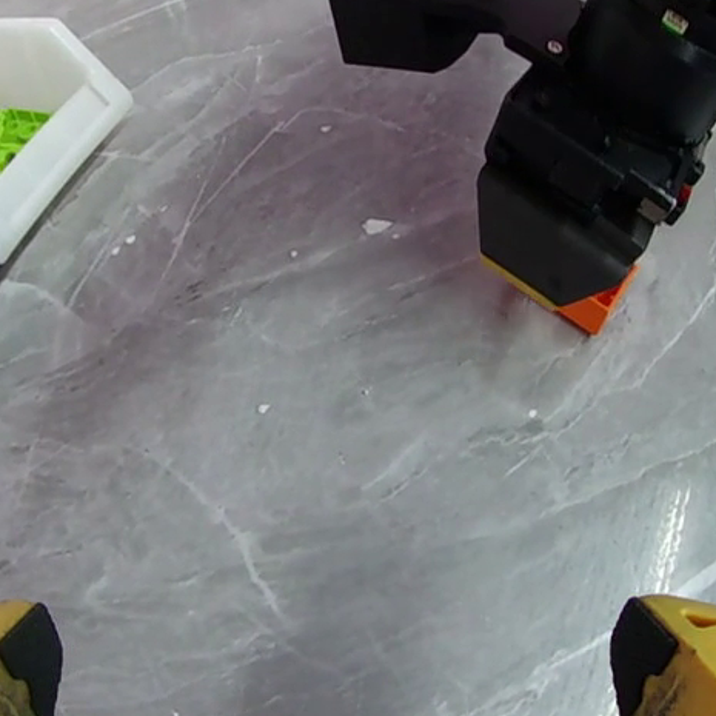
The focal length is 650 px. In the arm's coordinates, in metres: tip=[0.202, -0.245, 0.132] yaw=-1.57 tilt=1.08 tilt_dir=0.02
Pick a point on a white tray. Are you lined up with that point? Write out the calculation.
White tray: at (30, 63)
Spot straight below the gripper: (360, 677)
Gap right in the image ≈ -0.179 m
Gap up in the image ≈ 0.287 m
Image right, in the arm's axes = (cos(yaw), sin(yaw)) = (cos(-1.57), sin(-1.57)) = (0.001, -1.000)
Image up, in the arm's axes = (-sin(yaw), cos(yaw)) = (1.000, 0.001)
Move = gap right * image right + gap up * image up = -0.179 * (0.001, -1.000) + 0.287 * (1.000, 0.001) = (0.287, 0.179) m
New position = tip + move = (0.202, -0.245) + (0.287, 0.179) = (0.489, -0.066) m
Distance to move = sqrt(0.287^2 + 0.179^2) = 0.338 m
Lined up (within 0.02 m)? 0.338 >= 0.02, so no
